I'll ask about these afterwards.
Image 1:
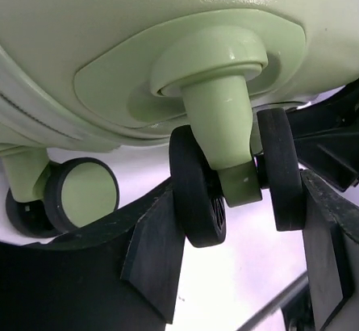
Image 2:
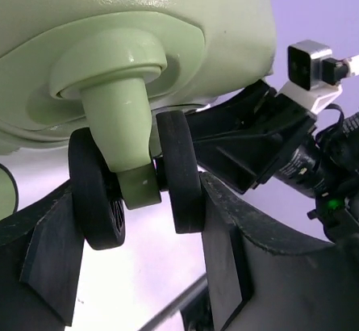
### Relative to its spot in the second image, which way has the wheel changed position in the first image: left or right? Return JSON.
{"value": "right"}

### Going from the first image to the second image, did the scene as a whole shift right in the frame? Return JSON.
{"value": "no"}

